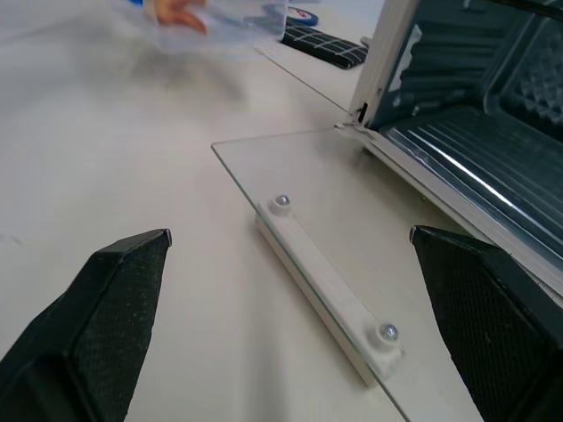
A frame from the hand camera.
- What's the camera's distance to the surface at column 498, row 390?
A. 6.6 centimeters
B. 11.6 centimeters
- A. 6.6 centimeters
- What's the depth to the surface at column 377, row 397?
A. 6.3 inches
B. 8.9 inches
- A. 6.3 inches
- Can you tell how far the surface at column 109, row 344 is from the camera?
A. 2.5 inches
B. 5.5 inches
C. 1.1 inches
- A. 2.5 inches
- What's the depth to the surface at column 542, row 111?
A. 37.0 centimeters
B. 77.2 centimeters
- A. 37.0 centimeters
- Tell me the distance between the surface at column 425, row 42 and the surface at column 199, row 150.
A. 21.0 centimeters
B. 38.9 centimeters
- A. 21.0 centimeters
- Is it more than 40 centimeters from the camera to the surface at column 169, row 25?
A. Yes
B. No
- B. No
